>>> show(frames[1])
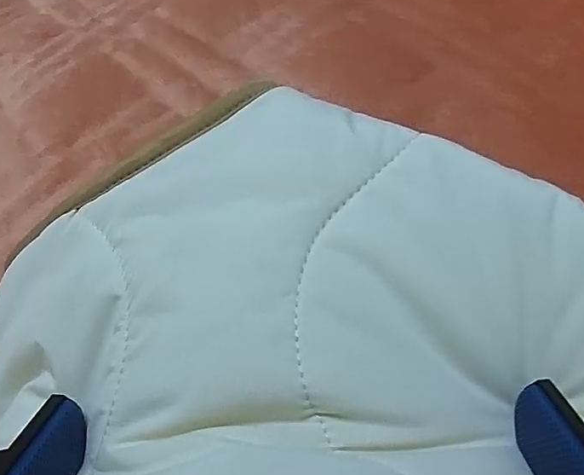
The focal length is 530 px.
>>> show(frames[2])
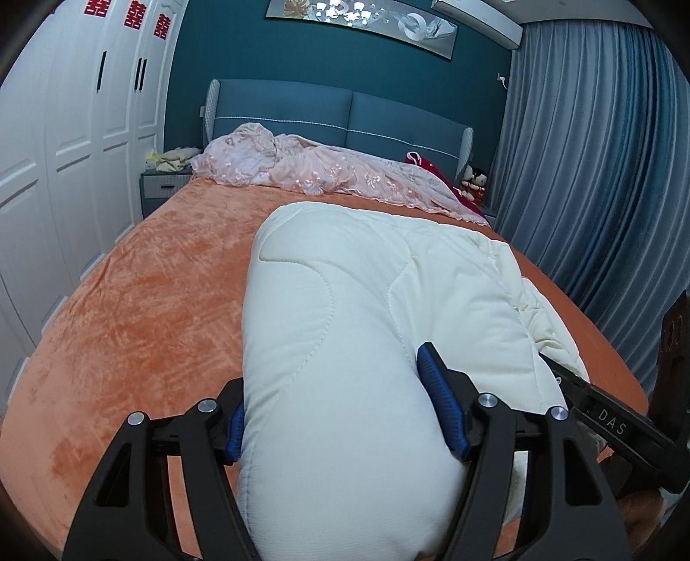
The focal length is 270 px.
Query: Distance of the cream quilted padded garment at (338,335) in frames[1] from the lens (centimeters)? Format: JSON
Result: {"result_cm": 10.1}
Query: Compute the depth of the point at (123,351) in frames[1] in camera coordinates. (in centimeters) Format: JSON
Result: {"result_cm": 10.5}
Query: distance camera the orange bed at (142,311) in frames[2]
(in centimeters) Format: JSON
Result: {"result_cm": 41.5}
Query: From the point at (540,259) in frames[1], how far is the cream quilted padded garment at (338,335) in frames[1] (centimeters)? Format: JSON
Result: {"result_cm": 5.0}
